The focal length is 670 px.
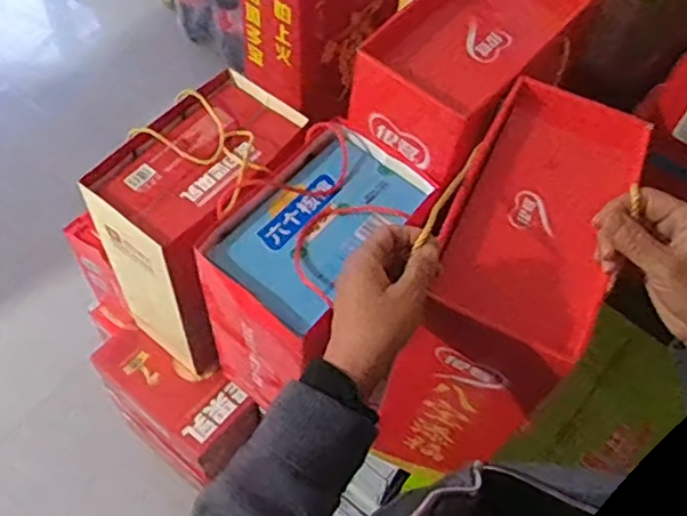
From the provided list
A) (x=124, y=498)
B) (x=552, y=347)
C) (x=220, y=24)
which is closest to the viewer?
(x=552, y=347)

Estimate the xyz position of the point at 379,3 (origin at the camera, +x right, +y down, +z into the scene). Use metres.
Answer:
(0.062, -0.436, 1.158)

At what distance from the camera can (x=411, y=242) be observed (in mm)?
496

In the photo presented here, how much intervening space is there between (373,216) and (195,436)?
606 mm

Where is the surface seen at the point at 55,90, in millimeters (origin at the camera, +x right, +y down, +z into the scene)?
(-797, -463, 1866)

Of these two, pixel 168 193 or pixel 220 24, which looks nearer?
pixel 168 193

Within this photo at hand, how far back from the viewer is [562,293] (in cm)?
56.0

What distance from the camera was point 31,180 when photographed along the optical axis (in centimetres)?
179.4

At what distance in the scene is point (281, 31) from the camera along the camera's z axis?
105.6 centimetres

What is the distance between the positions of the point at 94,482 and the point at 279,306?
1025 mm

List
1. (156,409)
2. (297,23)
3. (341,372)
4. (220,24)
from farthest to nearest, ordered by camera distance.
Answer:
(220,24) > (156,409) > (297,23) > (341,372)

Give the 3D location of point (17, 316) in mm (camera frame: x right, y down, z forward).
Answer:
(-813, 147, 1683)

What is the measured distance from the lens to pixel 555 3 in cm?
77.6

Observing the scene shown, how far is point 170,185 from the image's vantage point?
2.915 feet

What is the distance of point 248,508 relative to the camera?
391 millimetres

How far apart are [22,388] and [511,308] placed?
137.9cm

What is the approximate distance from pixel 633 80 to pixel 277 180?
0.941 metres

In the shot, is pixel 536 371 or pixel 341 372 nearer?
pixel 341 372

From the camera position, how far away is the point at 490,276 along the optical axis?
55.5 cm

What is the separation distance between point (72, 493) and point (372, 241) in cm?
123.8

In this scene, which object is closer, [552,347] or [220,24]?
[552,347]

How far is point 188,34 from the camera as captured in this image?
2.169 meters

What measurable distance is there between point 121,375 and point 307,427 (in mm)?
839
